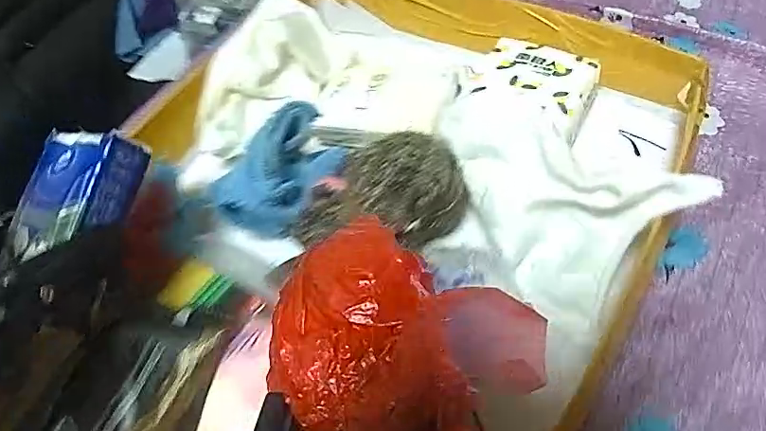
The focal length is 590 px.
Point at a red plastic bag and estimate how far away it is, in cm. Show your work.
Position in the image: (365, 374)
Edges: (293, 413), (450, 358)
Span in the image = √((450 − 293)² + (413 − 358)²) = 166 px
True span ≈ 3.4 cm
Distance = focal length × true span / span in the image = 590 × 3.4 / 166 = 12.1 cm
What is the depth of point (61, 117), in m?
0.91
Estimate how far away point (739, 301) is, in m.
0.19
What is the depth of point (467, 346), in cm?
12.4
